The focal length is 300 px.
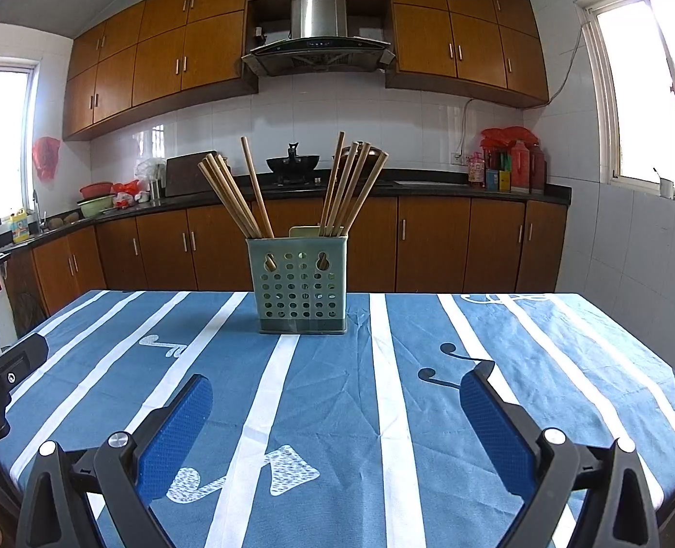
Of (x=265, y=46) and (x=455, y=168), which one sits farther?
(x=455, y=168)

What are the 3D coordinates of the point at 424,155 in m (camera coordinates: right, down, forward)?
(0.611, -0.842, 1.940)

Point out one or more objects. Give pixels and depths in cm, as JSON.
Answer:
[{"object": "table", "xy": [507, 362], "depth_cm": 33.7}, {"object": "pale green perforated utensil holder", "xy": [300, 285], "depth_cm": 40.2}]

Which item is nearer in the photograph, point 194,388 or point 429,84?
point 194,388

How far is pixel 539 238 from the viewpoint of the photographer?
154.3 centimetres

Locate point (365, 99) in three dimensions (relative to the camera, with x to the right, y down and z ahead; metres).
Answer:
(0.194, -1.215, 1.813)

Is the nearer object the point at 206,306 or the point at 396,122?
the point at 206,306

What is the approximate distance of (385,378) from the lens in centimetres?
32.9

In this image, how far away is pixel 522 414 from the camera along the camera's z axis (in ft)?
0.237

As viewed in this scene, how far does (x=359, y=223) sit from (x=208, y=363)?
4.155ft

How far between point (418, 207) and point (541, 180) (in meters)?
1.022

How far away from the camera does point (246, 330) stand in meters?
0.437

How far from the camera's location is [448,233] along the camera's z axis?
1.548 meters

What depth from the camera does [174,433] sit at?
7.5cm

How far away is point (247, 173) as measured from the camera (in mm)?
1965

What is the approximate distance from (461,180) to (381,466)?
2.154 m

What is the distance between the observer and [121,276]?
1591 millimetres

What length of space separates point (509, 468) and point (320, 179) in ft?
5.530
